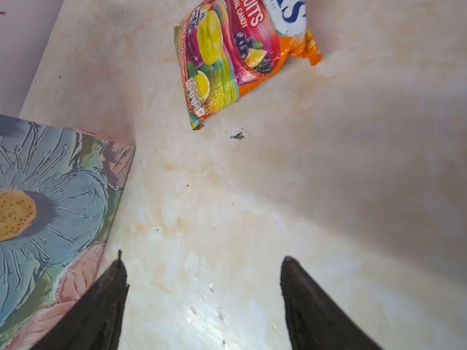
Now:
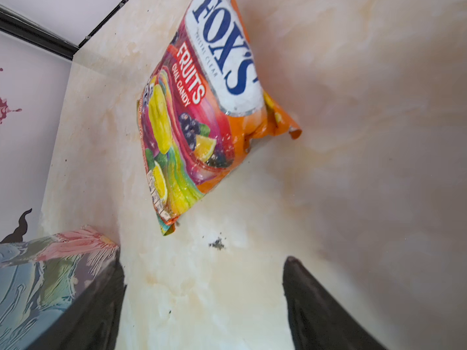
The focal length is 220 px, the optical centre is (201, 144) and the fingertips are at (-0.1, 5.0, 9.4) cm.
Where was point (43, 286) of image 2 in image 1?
[81, 152]
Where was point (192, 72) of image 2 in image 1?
[254, 3]
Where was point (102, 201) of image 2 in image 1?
[113, 113]
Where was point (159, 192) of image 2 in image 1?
[199, 93]
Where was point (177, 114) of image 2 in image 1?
[233, 33]
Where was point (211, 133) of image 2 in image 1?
[263, 47]
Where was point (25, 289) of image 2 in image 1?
[69, 149]
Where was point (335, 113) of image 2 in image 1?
[339, 54]
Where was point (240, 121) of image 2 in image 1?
[289, 40]
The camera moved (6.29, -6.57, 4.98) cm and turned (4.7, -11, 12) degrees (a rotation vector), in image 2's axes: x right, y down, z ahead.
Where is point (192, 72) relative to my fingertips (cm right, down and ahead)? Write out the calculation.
In image 1: (254, 3)
Lens distortion: small
With the camera's turn undone = (254, 3) rotated by (-4.7, 11, -12) degrees = (267, 9)
Disparity in x = 267 - 192 = 75 px
Pixels from centre = 267 - 201 = 66 px
Depth = (focal length * move right - pixels from centre * move ahead) / disparity = (220 * 6.29 - 66 * 4.98) / 75 = (1383.8 - 328.68) / 75 = 1055.12 / 75 = 14.1 cm
Right of the camera ≈ -0.6 cm
Down from the camera ≈ -4.3 cm
From the fingertips = (right, down, depth) - fingertips = (-0.6, -4.3, 14.1) - (-0.1, 5.0, 9.4) = (-0.5, -9.3, 4.7) cm
Between the fingers? no
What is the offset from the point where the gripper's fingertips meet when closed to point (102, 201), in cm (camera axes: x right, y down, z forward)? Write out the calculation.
In image 1: (113, 113)
Lens distortion: small, but non-square pixels can throw off triangulation
Depth by eye ≈ 28.8 cm
Right of the camera ≈ -13.0 cm
Down from the camera ≈ 7.0 cm
From the fingertips = (right, down, depth) - fingertips = (-13.0, 7.0, 28.8) - (-0.1, 5.0, 9.4) = (-12.9, 2.0, 19.4) cm
Between the fingers? no
